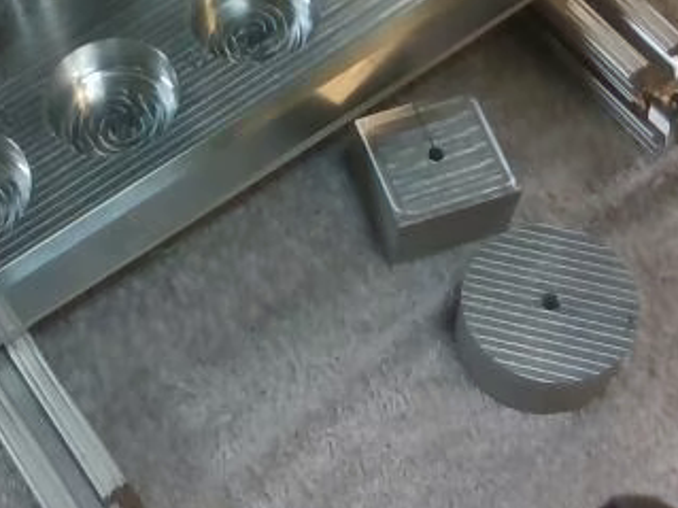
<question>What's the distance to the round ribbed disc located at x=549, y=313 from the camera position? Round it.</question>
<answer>Approx. 37 cm.</answer>
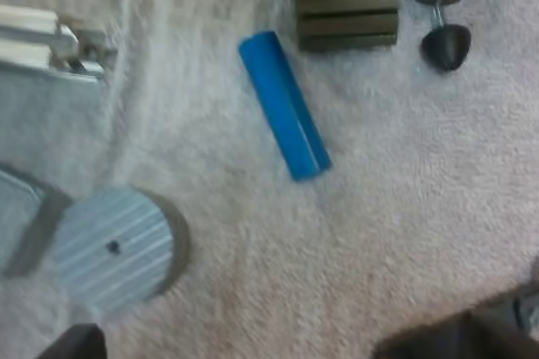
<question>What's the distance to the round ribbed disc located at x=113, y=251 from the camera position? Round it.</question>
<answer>Approx. 26 cm.</answer>
